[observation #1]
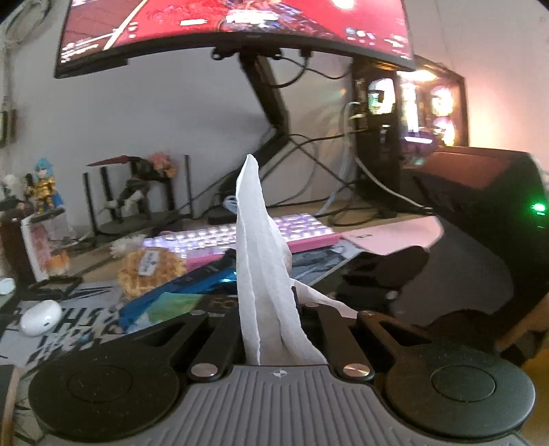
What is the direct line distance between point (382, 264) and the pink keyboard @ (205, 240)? 0.280 meters
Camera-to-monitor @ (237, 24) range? 0.263 meters
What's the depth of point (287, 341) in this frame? 0.073 meters
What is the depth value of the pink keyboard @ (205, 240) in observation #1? 0.385 meters
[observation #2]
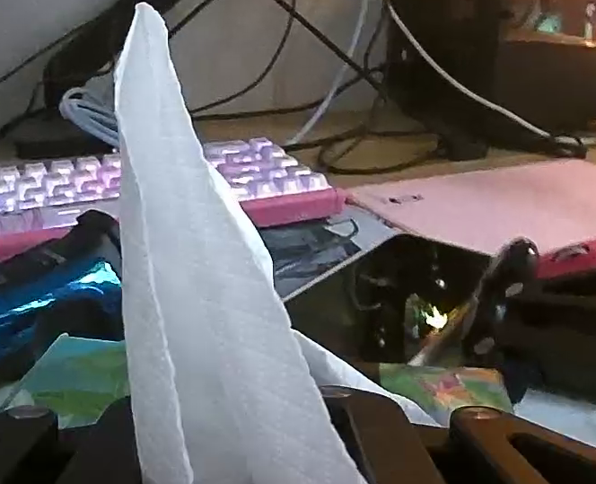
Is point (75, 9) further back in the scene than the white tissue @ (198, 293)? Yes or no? yes
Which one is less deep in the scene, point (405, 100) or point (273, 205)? point (273, 205)
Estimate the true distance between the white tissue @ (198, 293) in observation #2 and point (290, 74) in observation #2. 0.690 meters
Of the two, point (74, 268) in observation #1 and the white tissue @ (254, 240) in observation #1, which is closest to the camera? the white tissue @ (254, 240) in observation #1
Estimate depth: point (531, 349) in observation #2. 0.191 meters
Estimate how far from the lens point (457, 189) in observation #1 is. 0.091 meters
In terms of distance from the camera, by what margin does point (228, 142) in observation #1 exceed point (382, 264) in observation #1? 0.429 meters
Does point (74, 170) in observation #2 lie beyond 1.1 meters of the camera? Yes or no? no
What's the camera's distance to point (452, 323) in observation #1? 0.097 meters
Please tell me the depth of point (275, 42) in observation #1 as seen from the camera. 0.290 meters
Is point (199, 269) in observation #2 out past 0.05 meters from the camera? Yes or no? yes
